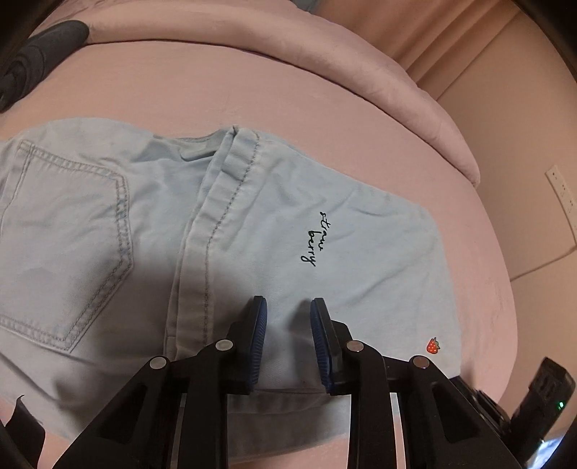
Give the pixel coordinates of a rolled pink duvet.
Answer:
(289, 43)

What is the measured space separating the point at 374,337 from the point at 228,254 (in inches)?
4.23

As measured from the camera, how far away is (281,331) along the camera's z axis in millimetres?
112

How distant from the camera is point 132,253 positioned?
0.305 feet

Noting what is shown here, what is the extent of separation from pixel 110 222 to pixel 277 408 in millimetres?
130

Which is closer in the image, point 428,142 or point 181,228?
point 181,228

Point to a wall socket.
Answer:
[563, 188]

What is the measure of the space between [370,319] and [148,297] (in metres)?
0.135

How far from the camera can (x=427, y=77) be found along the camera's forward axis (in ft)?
3.153

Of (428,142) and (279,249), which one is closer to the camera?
(279,249)

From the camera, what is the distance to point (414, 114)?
367 mm

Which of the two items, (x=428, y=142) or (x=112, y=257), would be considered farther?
(x=428, y=142)

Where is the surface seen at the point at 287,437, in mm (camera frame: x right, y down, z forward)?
(-1, 101, 86)

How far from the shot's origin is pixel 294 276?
12.9 cm

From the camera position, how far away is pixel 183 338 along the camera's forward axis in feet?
0.290

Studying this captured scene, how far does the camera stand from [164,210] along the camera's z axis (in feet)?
0.365

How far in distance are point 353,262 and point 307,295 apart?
0.046m

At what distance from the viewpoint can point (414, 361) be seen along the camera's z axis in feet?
0.212

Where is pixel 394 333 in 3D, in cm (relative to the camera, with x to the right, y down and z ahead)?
(7.6, 6.3, 14.1)
